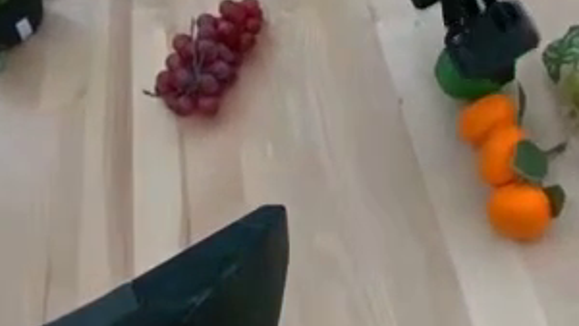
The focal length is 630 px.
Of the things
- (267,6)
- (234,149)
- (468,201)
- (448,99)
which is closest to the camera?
(468,201)

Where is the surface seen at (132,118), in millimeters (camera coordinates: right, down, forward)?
(-139, -41, 596)

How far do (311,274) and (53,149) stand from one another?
28.6 centimetres

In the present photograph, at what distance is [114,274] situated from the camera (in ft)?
1.693

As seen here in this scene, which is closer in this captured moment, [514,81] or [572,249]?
[572,249]

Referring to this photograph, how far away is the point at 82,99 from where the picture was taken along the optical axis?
63.1 centimetres

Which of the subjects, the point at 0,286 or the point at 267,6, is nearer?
the point at 0,286

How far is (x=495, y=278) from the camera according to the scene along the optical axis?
1.355ft

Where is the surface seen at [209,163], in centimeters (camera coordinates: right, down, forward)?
(-6.4, -0.1, 54.2)

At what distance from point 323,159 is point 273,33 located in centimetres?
15.5

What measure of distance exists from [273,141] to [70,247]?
0.596 feet

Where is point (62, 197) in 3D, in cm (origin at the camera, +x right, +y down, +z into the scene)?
(-18.9, 2.8, 57.4)

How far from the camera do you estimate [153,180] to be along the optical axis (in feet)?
1.810

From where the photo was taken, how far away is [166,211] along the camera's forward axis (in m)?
0.531

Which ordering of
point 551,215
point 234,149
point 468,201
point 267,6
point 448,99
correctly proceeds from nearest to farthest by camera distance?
point 551,215 → point 468,201 → point 448,99 → point 234,149 → point 267,6

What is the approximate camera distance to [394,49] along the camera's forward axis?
54.0 centimetres

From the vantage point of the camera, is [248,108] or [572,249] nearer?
[572,249]

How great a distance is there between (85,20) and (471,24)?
0.455 metres

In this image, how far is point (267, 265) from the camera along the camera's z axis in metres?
0.096

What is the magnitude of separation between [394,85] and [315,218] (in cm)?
13.3

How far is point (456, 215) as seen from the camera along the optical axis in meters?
0.445

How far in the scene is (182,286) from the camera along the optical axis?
77 mm

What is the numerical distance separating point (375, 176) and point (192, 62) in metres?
0.192
